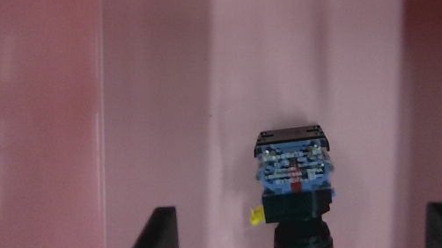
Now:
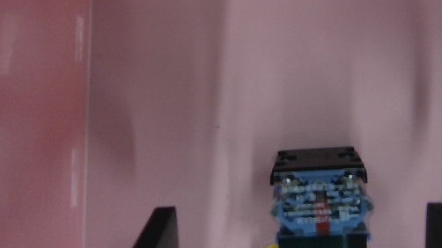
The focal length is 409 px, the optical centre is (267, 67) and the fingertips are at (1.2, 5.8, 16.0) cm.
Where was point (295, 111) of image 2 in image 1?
[271, 99]
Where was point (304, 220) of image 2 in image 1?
[281, 181]
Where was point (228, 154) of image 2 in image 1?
[220, 136]
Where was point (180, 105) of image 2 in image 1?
[179, 99]
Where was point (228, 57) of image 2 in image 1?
[215, 58]
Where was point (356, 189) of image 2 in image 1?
[320, 155]
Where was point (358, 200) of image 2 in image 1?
[322, 163]
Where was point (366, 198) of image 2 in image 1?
[328, 161]
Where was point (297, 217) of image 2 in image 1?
[276, 179]
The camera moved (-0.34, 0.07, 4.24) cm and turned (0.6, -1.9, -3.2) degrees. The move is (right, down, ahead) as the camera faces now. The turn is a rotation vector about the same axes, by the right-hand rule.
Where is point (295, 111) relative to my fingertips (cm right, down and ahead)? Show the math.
In image 1: (271, 99)
Lens distortion: small
Corrected for the turn = (271, 99) rotated by (-0.6, 1.9, 3.2) degrees = (283, 104)
Disparity in x = 283 - 295 = -12 px
Pixels from centre = 283 - 267 = 16 px
Depth = (focal length × move right - pixels from centre × move ahead) / disparity = (409 × (-0.34) - 16 × 4.24) / (-12) = (-139.06 - 67.84) / (-12) = -206.9 / (-12) = 17.2 cm
Right of the camera = (x - centre x) × depth / focal length = (295 - 267) × 17.2 / 409 = 1.2 cm
Down from the camera = (y - centre y) × depth / focal length = (111 - 67) × 17.2 / 409 = 1.9 cm
Offset = (right, down, depth) - fingertips = (1.2, 1.9, 17.2) - (1.2, 5.8, 16.0) = (0.0, -3.9, 1.2) cm
Would closing now pinch that exact spot? no
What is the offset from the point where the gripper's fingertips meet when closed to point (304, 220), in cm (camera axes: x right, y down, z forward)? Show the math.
In image 1: (281, 181)
Lens distortion: small
Corrected for the turn = (281, 181) rotated by (-0.6, 1.9, 3.2) degrees = (288, 187)
Disparity in y = 187 - 220 = -33 px
Pixels from centre = 187 - 67 = 120 px
Depth = (focal length × move down - pixels from centre × move ahead) / disparity = (409 × 0.07 - 120 × 4.24) / (-33) = (28.63 - 508.8) / (-33) = -480.17 / (-33) = 14.6 cm
Right of the camera = (x - centre x) × depth / focal length = (304 - 267) × 14.6 / 409 = 1.3 cm
Down from the camera = (y - centre y) × depth / focal length = (220 - 67) × 14.6 / 409 = 5.5 cm
Offset = (right, down, depth) - fingertips = (1.3, 5.5, 14.6) - (1.2, 5.8, 16.0) = (0.1, -0.3, -1.4) cm
Would closing now pinch that exact spot? yes
